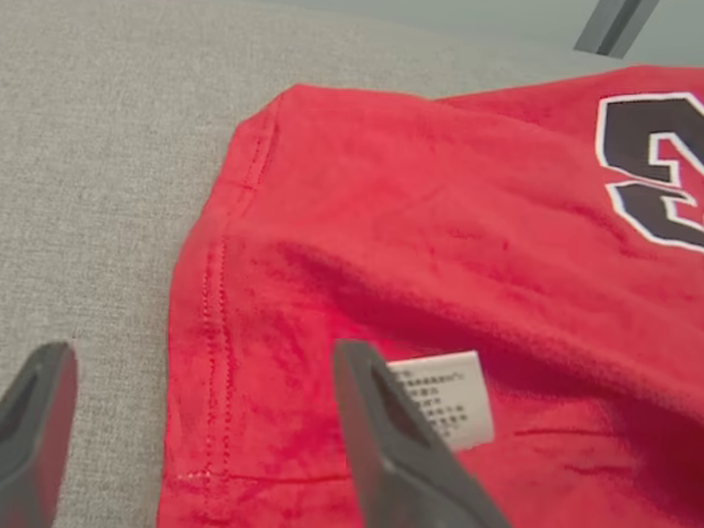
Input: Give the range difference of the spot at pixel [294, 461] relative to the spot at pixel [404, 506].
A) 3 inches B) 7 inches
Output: A
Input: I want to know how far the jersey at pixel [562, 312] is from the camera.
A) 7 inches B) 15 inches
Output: A
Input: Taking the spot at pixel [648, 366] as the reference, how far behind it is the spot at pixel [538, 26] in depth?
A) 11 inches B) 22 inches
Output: B
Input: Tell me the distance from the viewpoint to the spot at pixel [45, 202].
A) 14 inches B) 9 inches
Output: B
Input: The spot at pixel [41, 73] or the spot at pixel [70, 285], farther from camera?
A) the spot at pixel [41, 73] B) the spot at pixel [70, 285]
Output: A
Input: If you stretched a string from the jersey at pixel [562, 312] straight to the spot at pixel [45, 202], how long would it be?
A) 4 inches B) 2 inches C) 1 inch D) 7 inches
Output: D
